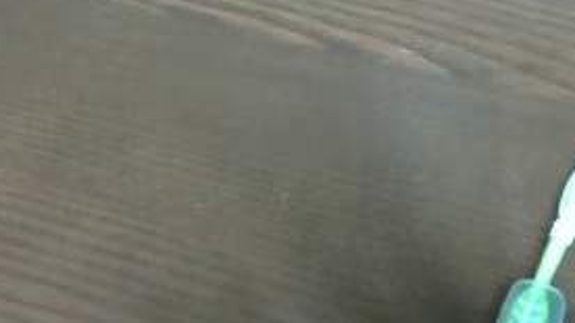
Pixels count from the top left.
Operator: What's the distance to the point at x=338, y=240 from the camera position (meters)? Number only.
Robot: 0.252
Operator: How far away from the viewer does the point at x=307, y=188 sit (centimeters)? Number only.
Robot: 26.8
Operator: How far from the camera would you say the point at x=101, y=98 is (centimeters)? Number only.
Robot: 30.3
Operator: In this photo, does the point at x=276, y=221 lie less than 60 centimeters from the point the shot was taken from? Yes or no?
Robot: Yes
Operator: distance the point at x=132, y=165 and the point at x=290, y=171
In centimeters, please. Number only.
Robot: 6.1
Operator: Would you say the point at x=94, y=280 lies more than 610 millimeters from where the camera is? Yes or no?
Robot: No
